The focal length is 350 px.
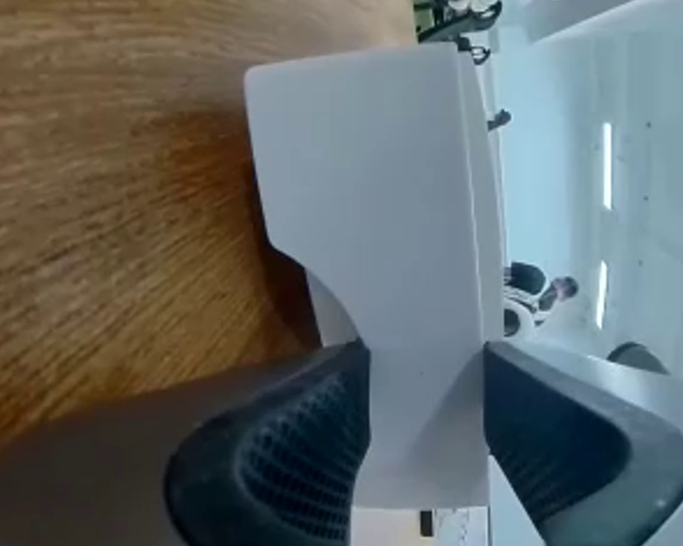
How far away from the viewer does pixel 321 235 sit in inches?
3.88

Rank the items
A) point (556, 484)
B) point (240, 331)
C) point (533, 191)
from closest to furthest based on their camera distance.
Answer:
point (556, 484)
point (240, 331)
point (533, 191)

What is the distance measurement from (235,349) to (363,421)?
0.146 ft

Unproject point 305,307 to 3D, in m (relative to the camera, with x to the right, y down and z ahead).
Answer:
(-0.014, 0.014, 0.143)

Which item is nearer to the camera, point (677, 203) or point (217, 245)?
point (217, 245)

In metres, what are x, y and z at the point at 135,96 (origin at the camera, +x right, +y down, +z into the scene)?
(-0.050, -0.038, 0.073)

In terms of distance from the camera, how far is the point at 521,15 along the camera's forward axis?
12.005 ft

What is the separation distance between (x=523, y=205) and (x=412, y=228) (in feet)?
17.738

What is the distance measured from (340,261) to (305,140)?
34mm

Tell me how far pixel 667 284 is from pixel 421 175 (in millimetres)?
5118

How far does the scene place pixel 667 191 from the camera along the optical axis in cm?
295.9

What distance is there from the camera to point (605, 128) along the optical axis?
12.566 ft

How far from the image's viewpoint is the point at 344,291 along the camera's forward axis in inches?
4.03

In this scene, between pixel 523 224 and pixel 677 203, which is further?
pixel 523 224

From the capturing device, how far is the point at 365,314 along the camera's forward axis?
0.338 ft

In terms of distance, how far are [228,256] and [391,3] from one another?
19.13 inches

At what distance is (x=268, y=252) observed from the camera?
132 millimetres

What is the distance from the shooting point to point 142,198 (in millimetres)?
80

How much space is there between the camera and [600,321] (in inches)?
196.03

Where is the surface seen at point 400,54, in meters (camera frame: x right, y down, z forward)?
(0.013, -0.053, 0.073)

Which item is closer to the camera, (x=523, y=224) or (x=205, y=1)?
(x=205, y=1)

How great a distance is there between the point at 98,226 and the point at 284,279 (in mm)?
84

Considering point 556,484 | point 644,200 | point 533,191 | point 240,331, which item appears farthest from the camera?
point 533,191
